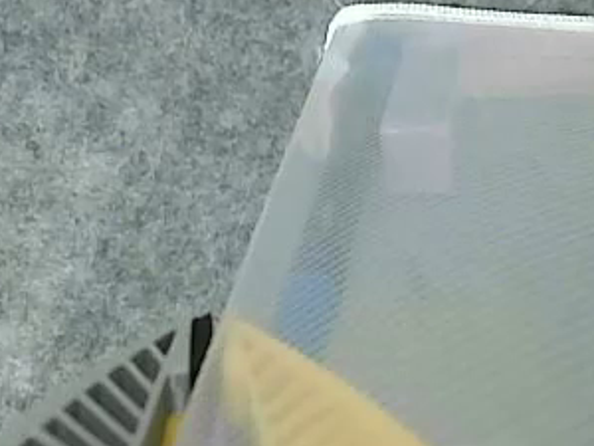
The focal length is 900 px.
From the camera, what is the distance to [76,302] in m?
0.250

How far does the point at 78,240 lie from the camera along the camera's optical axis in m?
0.247

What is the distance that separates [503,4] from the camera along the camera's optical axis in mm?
245

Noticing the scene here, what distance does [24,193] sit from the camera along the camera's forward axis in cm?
24.3

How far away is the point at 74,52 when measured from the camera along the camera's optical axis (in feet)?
0.777

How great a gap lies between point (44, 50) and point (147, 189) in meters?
0.046

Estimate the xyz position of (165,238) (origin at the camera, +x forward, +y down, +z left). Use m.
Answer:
(0.249, 0.004, 0.037)

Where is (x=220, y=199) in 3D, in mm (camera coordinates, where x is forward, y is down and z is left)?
(248, -7, 21)

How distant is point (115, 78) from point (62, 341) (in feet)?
0.248

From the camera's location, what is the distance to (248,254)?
248mm

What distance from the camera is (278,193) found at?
24.9cm

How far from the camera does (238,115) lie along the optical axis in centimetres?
24.4

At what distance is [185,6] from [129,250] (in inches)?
2.69

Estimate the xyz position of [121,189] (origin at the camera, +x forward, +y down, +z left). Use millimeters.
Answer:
(245, -9, 48)

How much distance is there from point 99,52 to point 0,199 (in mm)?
49

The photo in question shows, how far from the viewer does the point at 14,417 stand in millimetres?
254
